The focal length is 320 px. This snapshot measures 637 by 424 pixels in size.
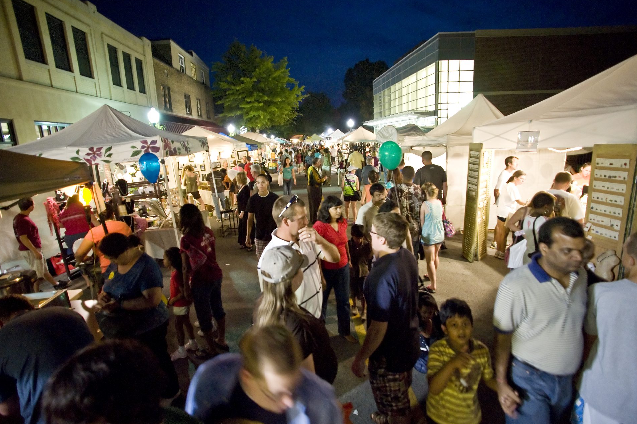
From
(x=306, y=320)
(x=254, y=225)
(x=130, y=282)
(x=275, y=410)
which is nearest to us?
(x=275, y=410)

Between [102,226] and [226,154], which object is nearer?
[102,226]

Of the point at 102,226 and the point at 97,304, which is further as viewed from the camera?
the point at 102,226

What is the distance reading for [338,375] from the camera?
11.7ft

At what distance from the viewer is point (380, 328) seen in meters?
2.25

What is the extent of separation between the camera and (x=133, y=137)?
5.89 meters

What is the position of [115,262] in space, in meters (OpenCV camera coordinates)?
(-1.94, 0.48, 2.98)

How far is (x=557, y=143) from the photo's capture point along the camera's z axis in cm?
446

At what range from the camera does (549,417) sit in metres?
2.11

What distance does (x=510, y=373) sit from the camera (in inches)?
87.8

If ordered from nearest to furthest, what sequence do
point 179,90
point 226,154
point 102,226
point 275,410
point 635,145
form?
point 275,410
point 635,145
point 102,226
point 226,154
point 179,90

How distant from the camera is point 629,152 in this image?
400 centimetres

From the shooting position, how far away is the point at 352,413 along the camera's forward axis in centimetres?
307

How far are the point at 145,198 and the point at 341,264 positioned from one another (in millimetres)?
7148

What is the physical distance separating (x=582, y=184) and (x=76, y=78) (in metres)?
16.5

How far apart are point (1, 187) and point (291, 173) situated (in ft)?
33.9

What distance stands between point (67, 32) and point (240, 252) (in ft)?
36.8

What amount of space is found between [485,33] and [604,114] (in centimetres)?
1994

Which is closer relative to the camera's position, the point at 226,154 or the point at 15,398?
the point at 15,398

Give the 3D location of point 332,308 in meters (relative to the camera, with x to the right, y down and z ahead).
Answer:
(0.22, 1.55, 5.05)

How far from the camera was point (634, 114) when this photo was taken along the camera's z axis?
369 centimetres

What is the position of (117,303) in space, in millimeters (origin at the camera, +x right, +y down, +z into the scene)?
(-1883, 851, 2925)

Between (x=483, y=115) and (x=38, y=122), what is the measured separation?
13.4 meters
